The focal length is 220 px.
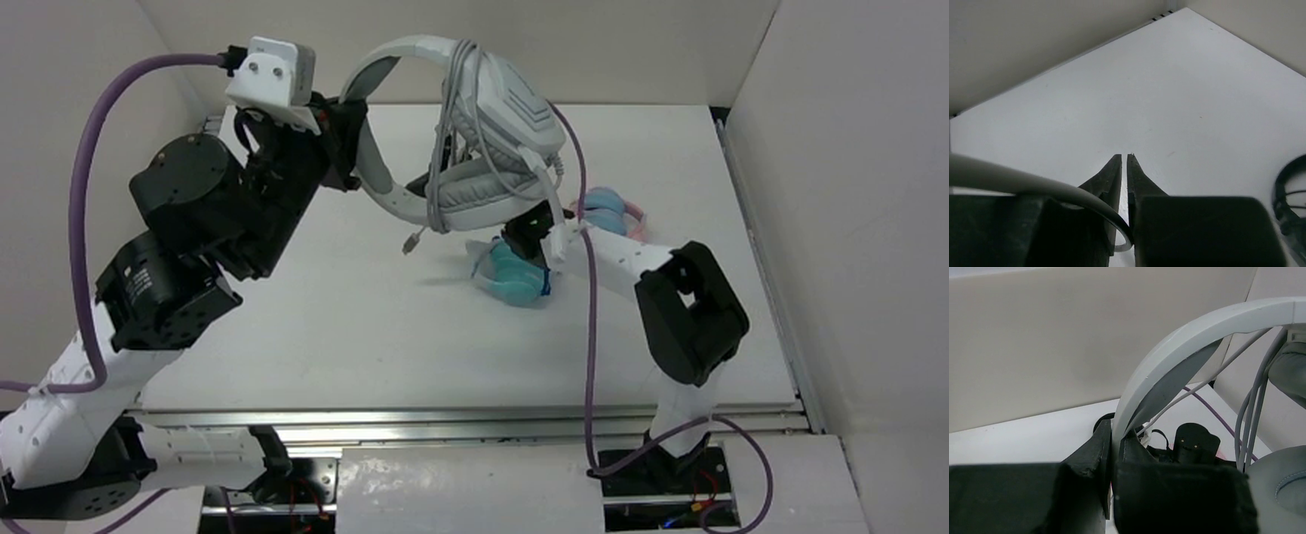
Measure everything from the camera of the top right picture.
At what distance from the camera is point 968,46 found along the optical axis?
49.0 cm

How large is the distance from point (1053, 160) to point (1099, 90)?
0.607 ft

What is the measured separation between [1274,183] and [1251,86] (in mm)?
207

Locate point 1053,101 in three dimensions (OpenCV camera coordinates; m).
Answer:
(-0.179, -0.068, 0.496)

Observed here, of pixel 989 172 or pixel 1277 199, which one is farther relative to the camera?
pixel 1277 199

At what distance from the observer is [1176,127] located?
1.342 feet

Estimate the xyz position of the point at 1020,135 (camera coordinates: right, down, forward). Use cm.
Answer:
(-23.3, 0.9, 45.4)

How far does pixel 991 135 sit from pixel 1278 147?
0.55m

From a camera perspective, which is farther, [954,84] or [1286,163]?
[954,84]

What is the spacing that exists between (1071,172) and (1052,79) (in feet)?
0.87

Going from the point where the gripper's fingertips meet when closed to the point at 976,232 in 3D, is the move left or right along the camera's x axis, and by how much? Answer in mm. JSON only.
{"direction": "left", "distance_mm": 17}

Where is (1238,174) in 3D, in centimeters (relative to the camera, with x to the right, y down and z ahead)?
(16.8, 6.7, 34.4)

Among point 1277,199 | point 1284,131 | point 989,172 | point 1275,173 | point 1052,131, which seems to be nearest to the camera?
point 989,172

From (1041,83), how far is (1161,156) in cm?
36.0

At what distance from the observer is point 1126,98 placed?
46.8cm

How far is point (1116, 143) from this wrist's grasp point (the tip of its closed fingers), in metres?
0.26

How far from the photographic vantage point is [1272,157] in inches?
13.77

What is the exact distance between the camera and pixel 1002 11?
47.8 cm

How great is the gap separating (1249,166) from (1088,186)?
0.33m

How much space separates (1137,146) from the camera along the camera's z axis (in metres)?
0.40

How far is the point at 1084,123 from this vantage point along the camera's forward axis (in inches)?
17.62

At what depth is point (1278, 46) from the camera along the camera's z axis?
44.8 cm

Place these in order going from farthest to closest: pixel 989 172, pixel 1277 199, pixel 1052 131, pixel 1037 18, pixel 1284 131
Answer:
pixel 1037 18
pixel 1052 131
pixel 1284 131
pixel 1277 199
pixel 989 172

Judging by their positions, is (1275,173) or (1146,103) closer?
(1275,173)

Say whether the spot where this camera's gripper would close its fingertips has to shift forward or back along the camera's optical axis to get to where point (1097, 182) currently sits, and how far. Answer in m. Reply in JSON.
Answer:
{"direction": "back", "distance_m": 0.049}

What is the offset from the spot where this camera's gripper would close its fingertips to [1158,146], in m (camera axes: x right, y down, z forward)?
(0.052, 0.007, 0.243)

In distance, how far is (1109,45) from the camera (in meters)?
0.58
